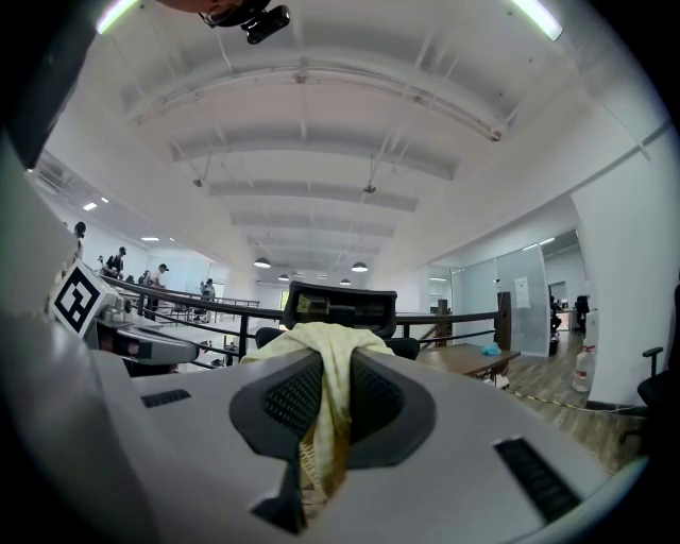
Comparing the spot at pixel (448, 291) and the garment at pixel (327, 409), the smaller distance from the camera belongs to the garment at pixel (327, 409).
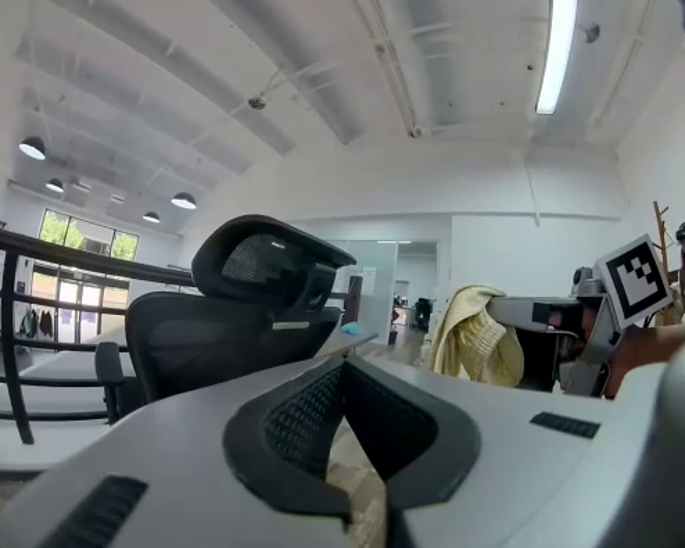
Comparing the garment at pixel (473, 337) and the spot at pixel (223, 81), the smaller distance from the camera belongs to the garment at pixel (473, 337).
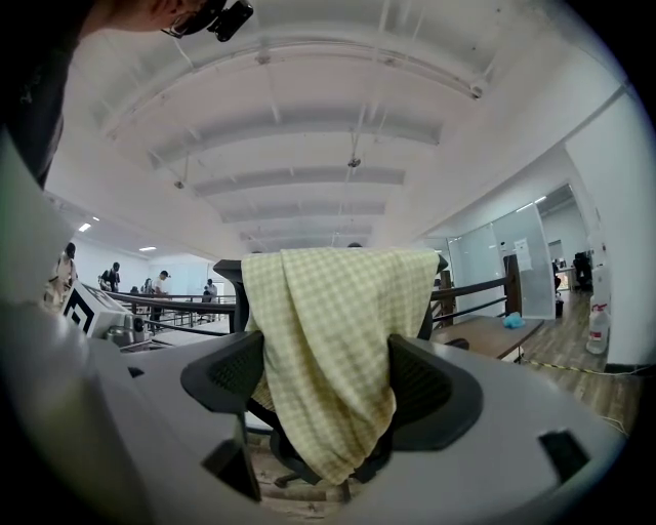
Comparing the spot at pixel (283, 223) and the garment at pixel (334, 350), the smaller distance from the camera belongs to the garment at pixel (334, 350).
